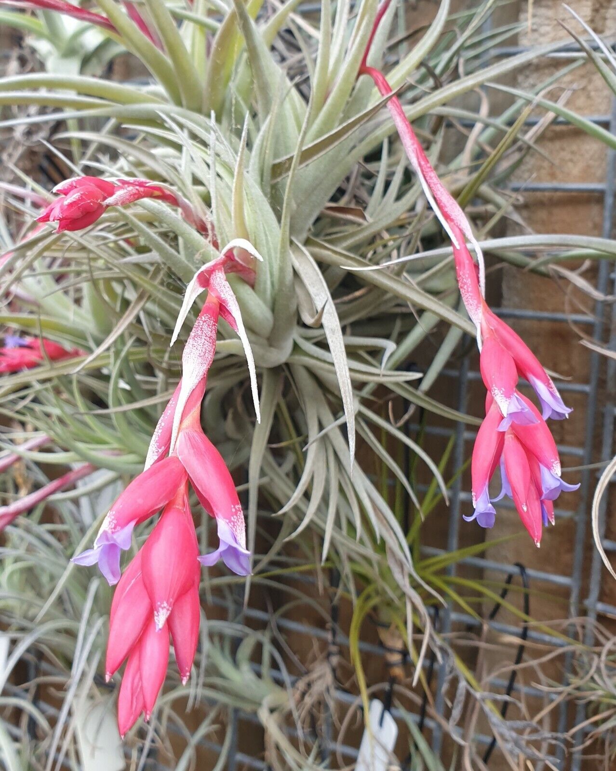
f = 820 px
- For this image, determine the depth of the point at (185, 604). Round it.
- Around 22 cm
- Kindly provide the distance between the point at (185, 604) and the point at (541, 443). Round it.
- Around 11 cm
- What's the depth to the point at (127, 606)? Round it.
- Around 22 cm
- In the actual world, the point at (531, 439) is how far from the point at (127, 606)? Round it.
- Around 12 cm
- Tell me how far into the scene the purple flower seen at (107, 552) sits, measured from the camera. Round it.
- Around 22 cm
